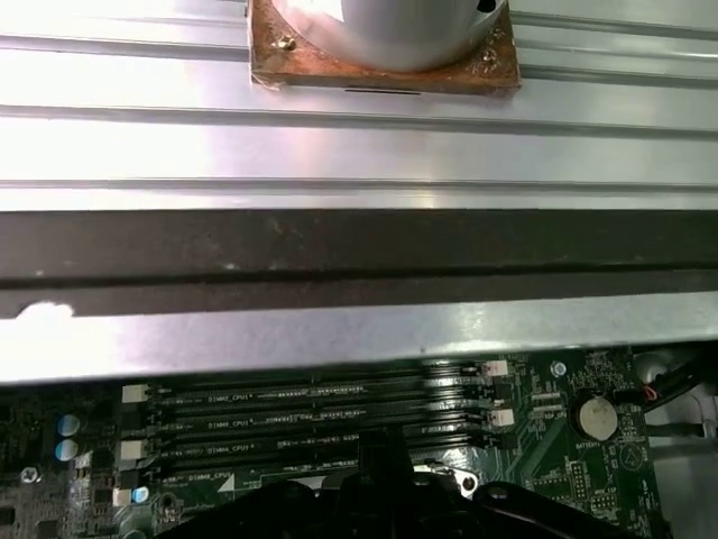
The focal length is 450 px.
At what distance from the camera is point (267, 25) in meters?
0.243

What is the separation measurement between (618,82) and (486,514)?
29.8cm

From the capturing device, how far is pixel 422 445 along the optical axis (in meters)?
0.194

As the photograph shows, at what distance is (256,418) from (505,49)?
0.818 feet

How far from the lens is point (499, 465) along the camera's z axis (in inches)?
7.90

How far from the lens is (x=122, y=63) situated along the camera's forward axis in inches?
9.23

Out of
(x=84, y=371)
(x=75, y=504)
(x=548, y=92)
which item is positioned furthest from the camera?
(x=548, y=92)

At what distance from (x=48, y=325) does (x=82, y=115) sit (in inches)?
8.88

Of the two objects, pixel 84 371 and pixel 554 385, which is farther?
pixel 554 385

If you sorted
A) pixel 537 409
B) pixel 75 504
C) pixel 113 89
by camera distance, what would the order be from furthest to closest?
1. pixel 113 89
2. pixel 537 409
3. pixel 75 504

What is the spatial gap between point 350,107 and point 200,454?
191 millimetres

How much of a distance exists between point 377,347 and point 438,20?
0.736 ft

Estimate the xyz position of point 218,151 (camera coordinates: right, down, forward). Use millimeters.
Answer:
(-73, -64, 233)

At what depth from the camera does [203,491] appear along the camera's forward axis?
178 millimetres

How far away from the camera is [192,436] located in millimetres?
179

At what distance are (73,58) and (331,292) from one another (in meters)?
0.257

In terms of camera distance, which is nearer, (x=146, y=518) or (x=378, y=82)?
(x=146, y=518)

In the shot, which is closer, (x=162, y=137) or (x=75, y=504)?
(x=75, y=504)

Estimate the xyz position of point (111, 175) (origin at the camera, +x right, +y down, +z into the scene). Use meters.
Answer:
(-0.122, -0.049, 0.221)

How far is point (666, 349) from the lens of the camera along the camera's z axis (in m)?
0.246

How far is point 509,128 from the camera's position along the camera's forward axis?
0.266m

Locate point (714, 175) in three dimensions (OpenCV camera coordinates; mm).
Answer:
(230, -63, 283)

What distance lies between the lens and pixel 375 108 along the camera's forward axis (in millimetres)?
253
